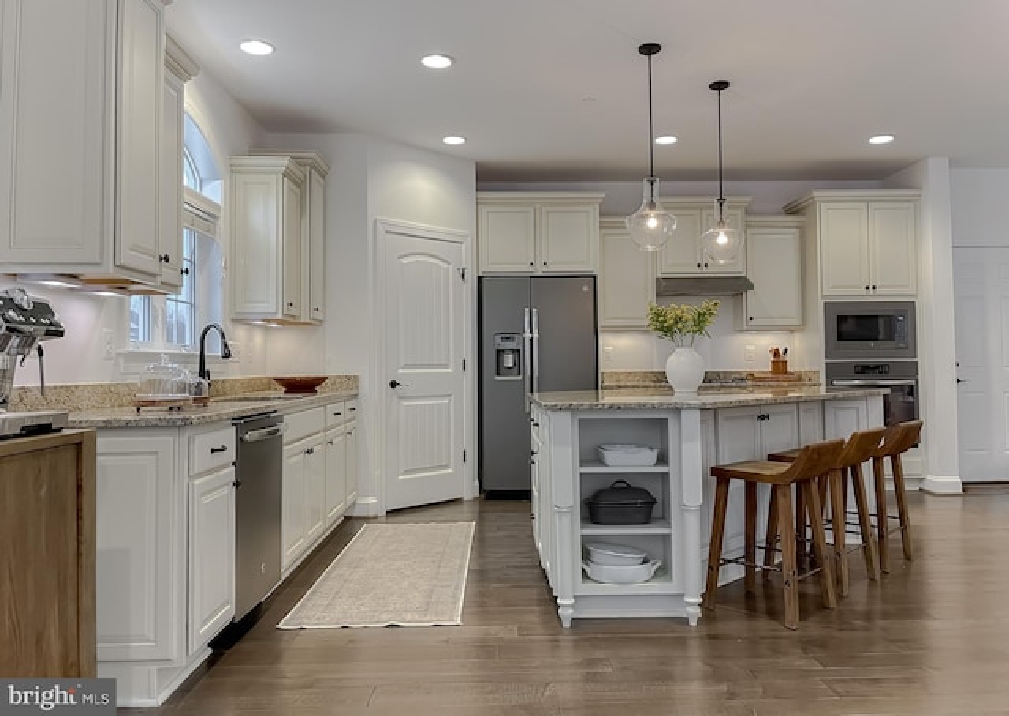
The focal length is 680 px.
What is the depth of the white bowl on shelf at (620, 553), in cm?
290.0
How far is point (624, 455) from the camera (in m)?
2.896
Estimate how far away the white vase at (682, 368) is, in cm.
333.0
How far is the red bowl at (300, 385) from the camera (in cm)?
420.7
